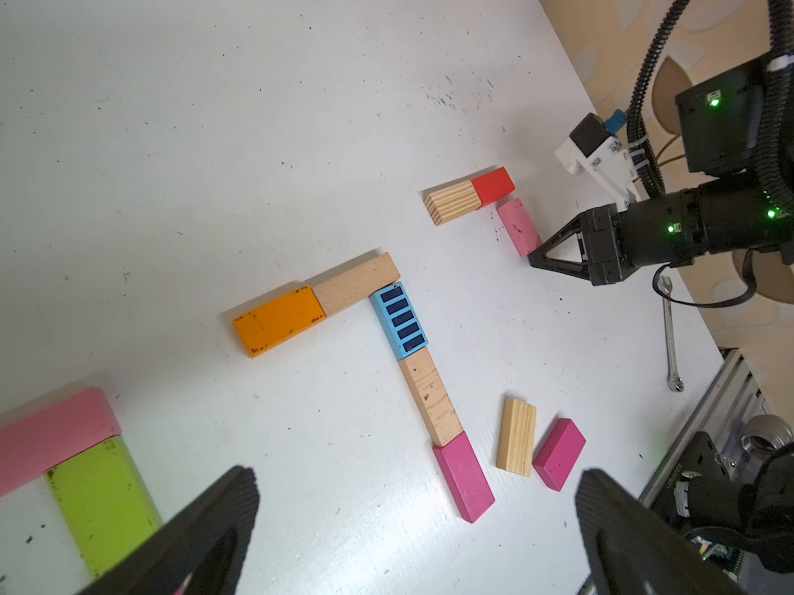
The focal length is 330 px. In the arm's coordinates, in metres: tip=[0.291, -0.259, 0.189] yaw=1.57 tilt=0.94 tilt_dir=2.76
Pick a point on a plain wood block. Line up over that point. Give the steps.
Plain wood block: at (517, 432)
Going straight down, the gripper lands at: (311, 455)
Offset right in the picture ≈ 0.184 m
Offset up in the picture ≈ 0.014 m
Picture right, in the arm's axes = (cos(yaw), sin(yaw)) = (cos(1.57), sin(1.57)) = (0.001, 1.000)
Picture up, in the arm's axes = (-sin(yaw), cos(yaw)) = (-1.000, 0.001)
Move = offset right * picture right + offset up * picture up = 0.184 * (0.001, 1.000) + 0.014 * (-1.000, 0.001) = (-0.014, 0.184) m
Target = tip + move = (0.291, -0.259) + (-0.014, 0.184) = (0.277, -0.075) m
Distance to move = sqrt((-0.014)^2 + 0.184^2) = 0.185 m
Lined up to begin with (within 0.02 m)? 0.185 >= 0.02, so no
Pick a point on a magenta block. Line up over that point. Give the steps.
Magenta block: at (564, 445)
Going straight down, the gripper lands at: (311, 455)
Offset right in the picture ≈ 0.236 m
Offset up in the picture ≈ 0.004 m
Picture right, in the arm's axes = (cos(yaw), sin(yaw)) = (cos(1.57), sin(1.57)) = (0.001, 1.000)
Picture up, in the arm's axes = (-sin(yaw), cos(yaw)) = (-1.000, 0.001)
Move = offset right * picture right + offset up * picture up = 0.236 * (0.001, 1.000) + 0.004 * (-1.000, 0.001) = (-0.004, 0.236) m
Target = tip + move = (0.291, -0.259) + (-0.004, 0.236) = (0.287, -0.023) m
Distance to move = sqrt((-0.004)^2 + 0.236^2) = 0.236 m
Lined up to begin with (within 0.02 m)? 0.236 >= 0.02, so no
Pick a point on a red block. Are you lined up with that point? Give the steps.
Red block: at (495, 184)
Going straight down, the gripper lands at: (311, 455)
Offset right in the picture ≈ 0.169 m
Offset up in the picture ≈ 0.262 m
Picture right, in the arm's axes = (cos(yaw), sin(yaw)) = (cos(1.57), sin(1.57)) = (0.001, 1.000)
Picture up, in the arm's axes = (-sin(yaw), cos(yaw)) = (-1.000, 0.001)
Move = offset right * picture right + offset up * picture up = 0.169 * (0.001, 1.000) + 0.262 * (-1.000, 0.001) = (-0.262, 0.169) m
Target = tip + move = (0.291, -0.259) + (-0.262, 0.169) = (0.029, -0.090) m
Distance to move = sqrt((-0.262)^2 + 0.169^2) = 0.312 m
Lined up (within 0.02 m)? 0.312 >= 0.02, so no
